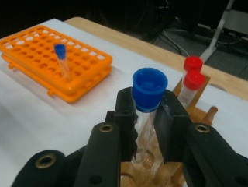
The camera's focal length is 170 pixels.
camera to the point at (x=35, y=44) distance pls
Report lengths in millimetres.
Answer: 373 millimetres
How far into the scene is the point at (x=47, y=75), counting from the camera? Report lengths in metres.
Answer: 0.301 metres
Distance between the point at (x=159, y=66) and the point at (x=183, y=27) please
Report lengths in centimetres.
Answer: 177.7 centimetres
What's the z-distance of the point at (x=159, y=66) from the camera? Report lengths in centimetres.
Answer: 40.3 centimetres
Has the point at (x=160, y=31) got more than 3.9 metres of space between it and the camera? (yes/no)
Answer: no
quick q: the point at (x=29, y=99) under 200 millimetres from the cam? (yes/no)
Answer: no
